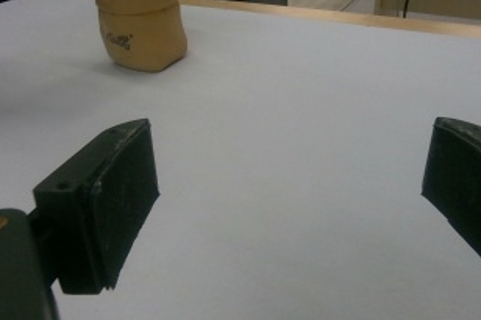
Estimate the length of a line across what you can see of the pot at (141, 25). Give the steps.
True size ≈ 7.9 cm
Edge pixels: (101, 30), (181, 14)
Apparent size = √((181 - 101)² + (30 - 14)²) = 82 px
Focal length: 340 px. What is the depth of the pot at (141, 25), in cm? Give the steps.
Depth = focal length · true size / apparent size = 340 · 7.9 / 82 = 32.8 cm
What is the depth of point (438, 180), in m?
0.091
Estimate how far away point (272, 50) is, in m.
0.367
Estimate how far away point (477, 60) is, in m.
0.321
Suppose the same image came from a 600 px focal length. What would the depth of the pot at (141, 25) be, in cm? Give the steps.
Depth = focal length · true size / apparent size = 600 · 7.9 / 82 = 57.8 cm
